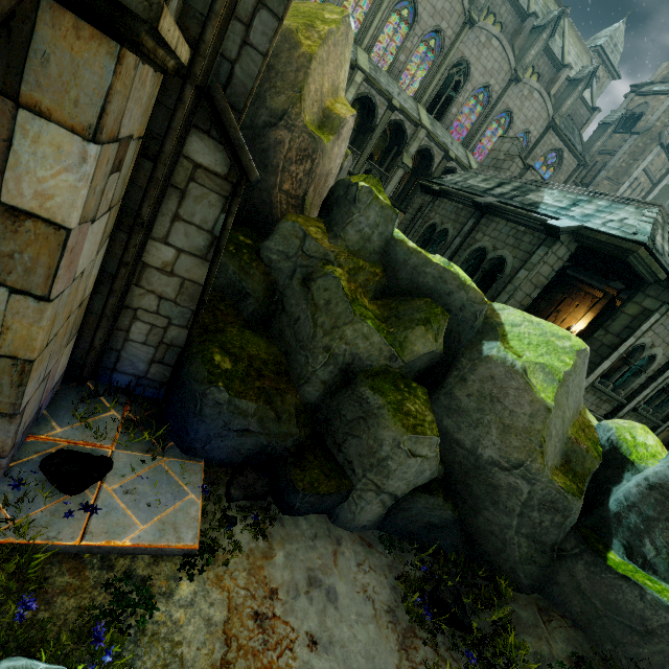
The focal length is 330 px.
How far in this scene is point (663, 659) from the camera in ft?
13.0

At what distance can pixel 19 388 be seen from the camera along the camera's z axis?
290 centimetres

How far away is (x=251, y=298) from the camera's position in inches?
244

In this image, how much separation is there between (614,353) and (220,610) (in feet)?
39.8

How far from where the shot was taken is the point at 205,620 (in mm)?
3447

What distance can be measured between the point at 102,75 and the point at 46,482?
3.86 metres

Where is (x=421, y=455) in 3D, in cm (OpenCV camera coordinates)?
(127, 175, 486)

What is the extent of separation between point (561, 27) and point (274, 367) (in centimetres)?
4691

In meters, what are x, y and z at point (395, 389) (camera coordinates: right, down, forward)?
(0.94, 0.84, 5.14)

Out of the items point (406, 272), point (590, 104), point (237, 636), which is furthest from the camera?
point (590, 104)

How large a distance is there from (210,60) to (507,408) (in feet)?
19.8

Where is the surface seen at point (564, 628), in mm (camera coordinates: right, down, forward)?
(3235, 4130, 4695)

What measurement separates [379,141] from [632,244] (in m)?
40.1

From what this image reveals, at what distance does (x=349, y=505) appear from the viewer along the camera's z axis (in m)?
5.15

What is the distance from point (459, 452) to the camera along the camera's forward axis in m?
5.43

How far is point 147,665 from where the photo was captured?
2.97 m

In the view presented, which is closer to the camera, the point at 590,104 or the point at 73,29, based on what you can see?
the point at 73,29

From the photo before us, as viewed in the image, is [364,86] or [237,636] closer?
[237,636]

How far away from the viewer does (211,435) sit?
4.69 m

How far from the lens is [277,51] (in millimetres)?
6602

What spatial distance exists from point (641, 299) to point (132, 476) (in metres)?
13.4

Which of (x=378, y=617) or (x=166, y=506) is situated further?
(x=378, y=617)

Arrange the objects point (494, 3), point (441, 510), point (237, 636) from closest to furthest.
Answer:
point (237, 636)
point (441, 510)
point (494, 3)
